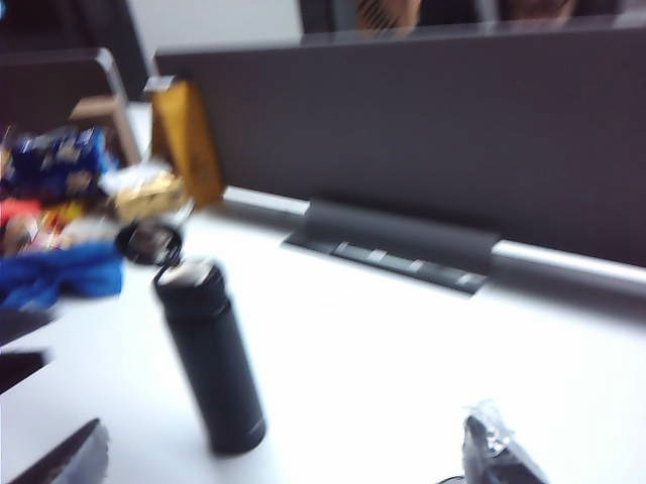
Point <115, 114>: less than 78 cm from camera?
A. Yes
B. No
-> B.
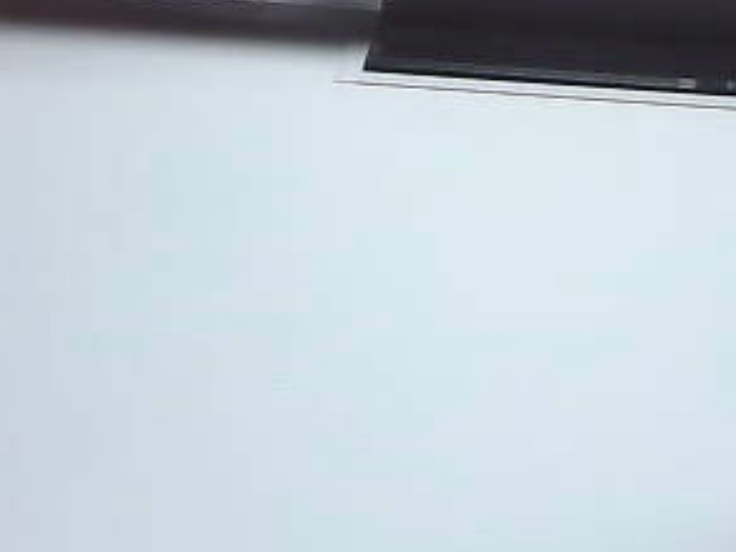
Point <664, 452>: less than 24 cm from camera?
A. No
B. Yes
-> A.
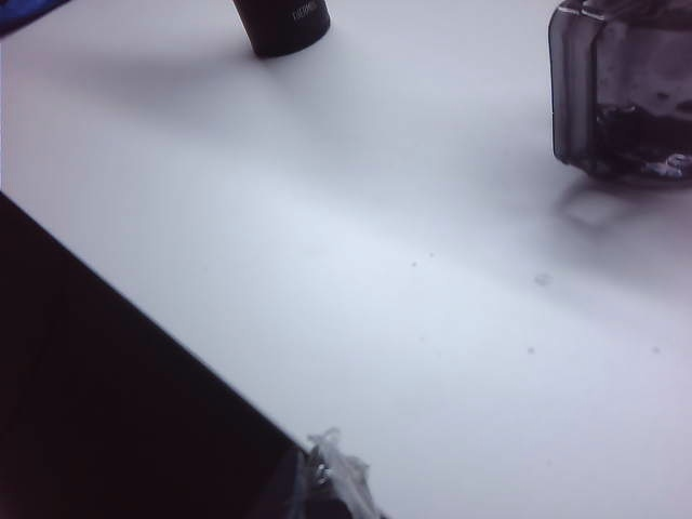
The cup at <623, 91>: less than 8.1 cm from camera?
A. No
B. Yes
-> A.
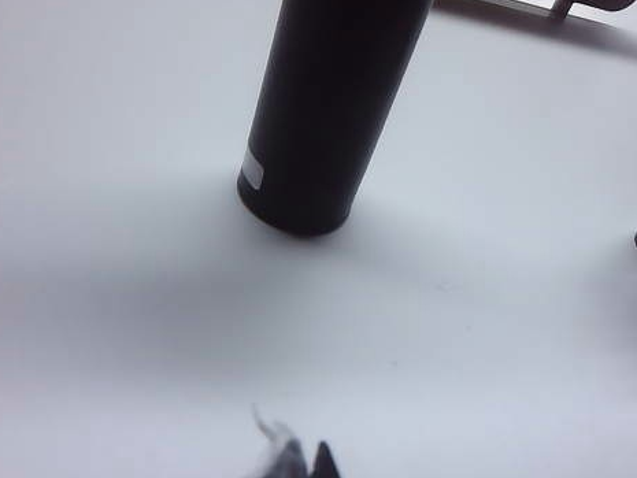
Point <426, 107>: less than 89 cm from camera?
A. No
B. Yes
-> B.
